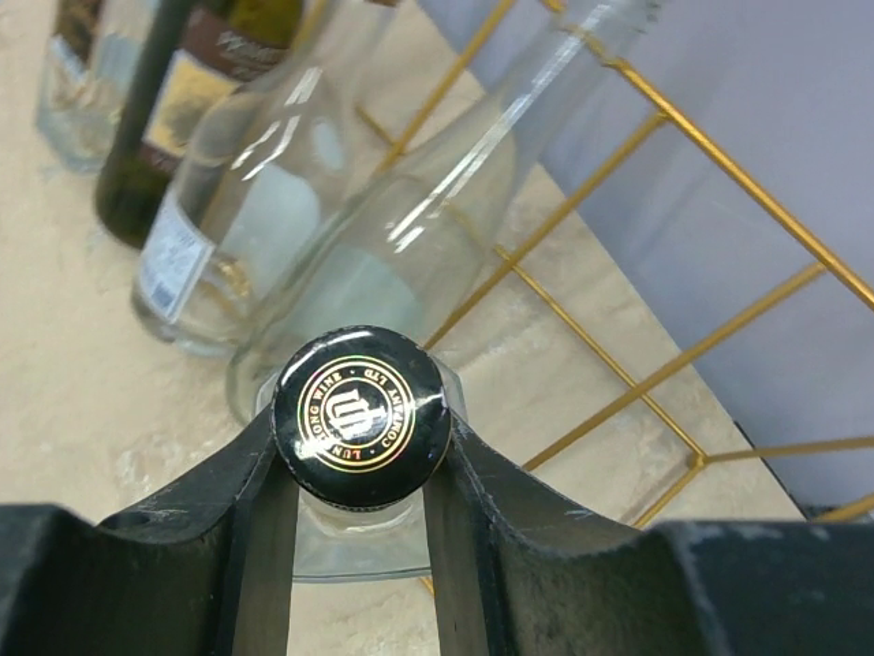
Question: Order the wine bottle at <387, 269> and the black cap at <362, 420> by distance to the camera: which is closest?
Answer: the black cap

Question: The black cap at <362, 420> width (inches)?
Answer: 1.2 in

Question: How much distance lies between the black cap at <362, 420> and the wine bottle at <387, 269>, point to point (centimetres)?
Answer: 20.0 cm

